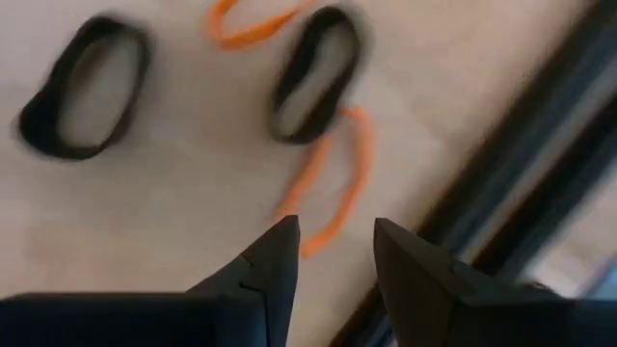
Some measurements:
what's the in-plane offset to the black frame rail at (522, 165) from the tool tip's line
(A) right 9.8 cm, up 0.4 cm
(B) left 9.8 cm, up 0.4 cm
A
